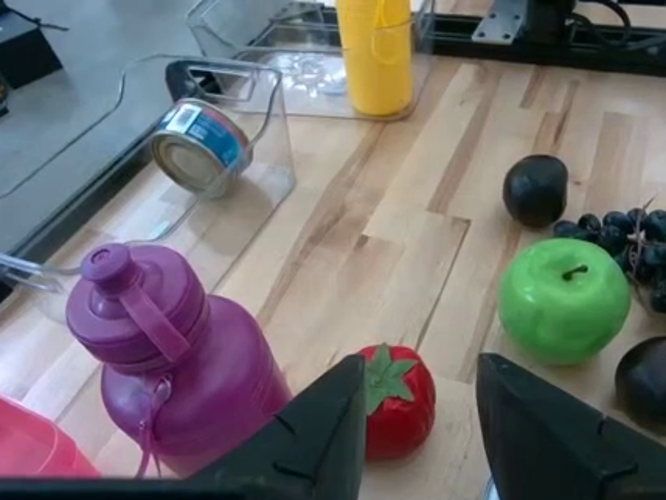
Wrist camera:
**Question:** If you number the objects in this photo along a horizontal line so that the green apple at [565, 288] gets a larger number than the red fruit at [399, 387], do you start counting from the right or left?
[A] left
[B] right
**Answer:** [A]

**Question:** If the purple bottle at [196, 390] is dragged toward the green apple at [565, 288], which side of the purple bottle at [196, 390] trails, left or right?
[A] right
[B] left
**Answer:** [B]

**Question:** Picture a shutter sliding down over the image from the top. Which gets covered first: the green apple at [565, 288] or the purple bottle at [196, 390]?
[A] the green apple
[B] the purple bottle
**Answer:** [A]

**Question:** With the picture turned half a revolution, where would the gripper lie relative to the purple bottle at [196, 390], right or left?
[A] left
[B] right
**Answer:** [A]

**Question:** If the gripper always grabs whichever remaining object is closest to the camera, would it grab the purple bottle at [196, 390] earlier than the green apple at [565, 288]?
[A] yes
[B] no
**Answer:** [A]

